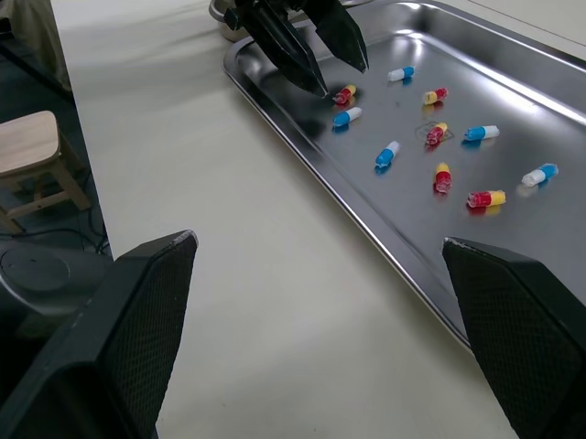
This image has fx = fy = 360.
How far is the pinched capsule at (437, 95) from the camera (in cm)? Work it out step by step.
Actual size ~ 1.7 cm
Endpoints: (424, 99), (447, 93)
Apparent size = sqrt((447 - 424)**2 + (99 - 93)**2) = 24 px
Distance = focal length * actual size / apparent size = 360 * 1.7 / 24 = 25.5 cm
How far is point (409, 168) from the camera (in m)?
0.214
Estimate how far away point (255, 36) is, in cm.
24.4
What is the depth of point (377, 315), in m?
0.156
